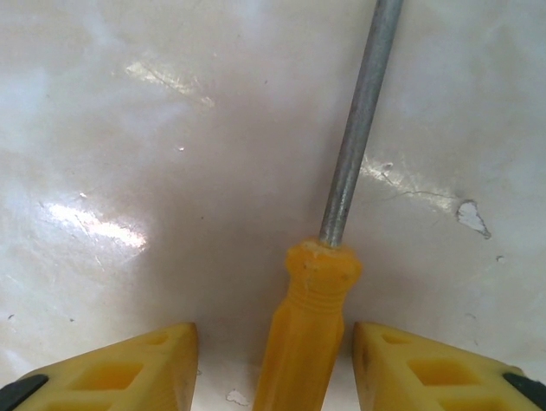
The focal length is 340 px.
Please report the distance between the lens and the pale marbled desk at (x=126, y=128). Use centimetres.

8.0 cm

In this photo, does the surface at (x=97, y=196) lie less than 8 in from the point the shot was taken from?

yes

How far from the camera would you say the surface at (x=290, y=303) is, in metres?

0.078 m

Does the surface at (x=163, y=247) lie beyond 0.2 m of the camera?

no

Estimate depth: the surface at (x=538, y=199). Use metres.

0.084 m

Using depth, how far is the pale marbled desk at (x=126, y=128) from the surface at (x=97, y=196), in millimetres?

19 mm

